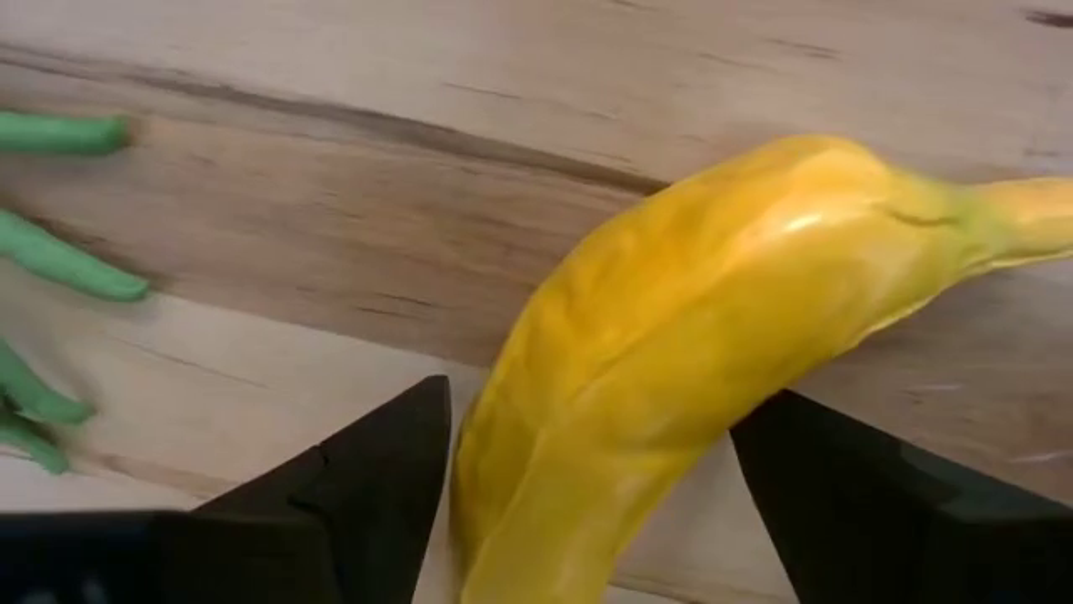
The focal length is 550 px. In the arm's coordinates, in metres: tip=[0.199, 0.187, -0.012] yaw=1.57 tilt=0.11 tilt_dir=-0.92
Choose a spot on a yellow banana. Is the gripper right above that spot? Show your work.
Yellow banana: pixel (768, 260)
Going straight down, the gripper lands at: (599, 393)
Error right in the picture ≈ 0.021 m
Error up in the picture ≈ 0.038 m
Picture right, in the arm's axes = (cos(yaw), sin(yaw)) = (cos(1.57), sin(1.57)) = (0.001, 1.000)
Picture up, in the arm's axes = (-sin(yaw), cos(yaw)) = (-1.000, 0.001)
Move = error right × picture right + error up × picture up = 0.021 × (0.001, 1.000) + 0.038 × (-1.000, 0.001) = (-0.038, 0.021) m
Goal = tip + move = (0.199, 0.187) + (-0.038, 0.021) = (0.161, 0.208) m
Length of the move = √((-0.038)² + 0.021²) = 0.043 m
Lined up (within 0.02 m)? 0.043 ≥ 0.02, so no
